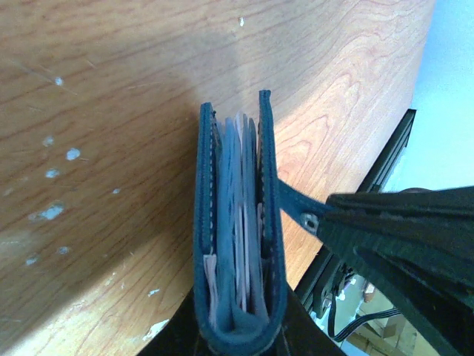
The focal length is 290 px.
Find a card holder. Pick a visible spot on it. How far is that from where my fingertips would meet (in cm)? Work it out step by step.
Where the fingertips would meet: pixel (238, 285), depth ≈ 9.5 cm
Card holder: pixel (239, 255), depth ≈ 7.2 cm
Ahead = object depth − fingertip depth = 7.2 − 9.5 = -2.3 cm
Right of the fingertips ≈ 0.0 cm
Down from the fingertips ≈ -1.6 cm
Distance = √(ahead² + right² + down²) = √((-2.3)² + 0.0² + (-1.6)²) = 2.8 cm
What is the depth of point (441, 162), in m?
0.560
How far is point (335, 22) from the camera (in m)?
0.166
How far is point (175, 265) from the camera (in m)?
0.116
